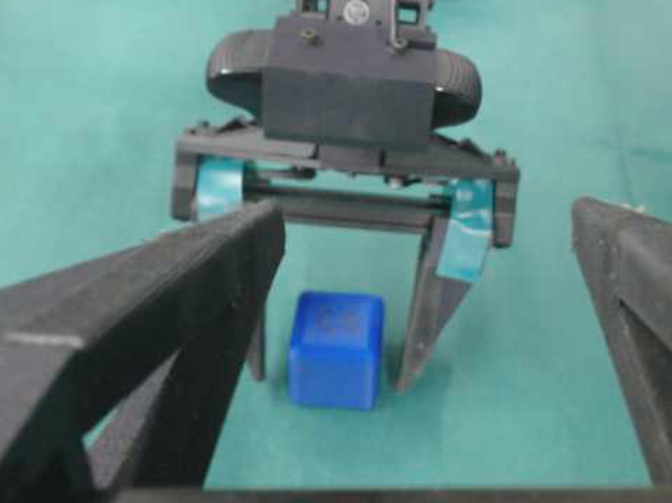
From the lens, the block is about 388 mm away.
A grasp on the block requires a jaw opening of about 39 mm.
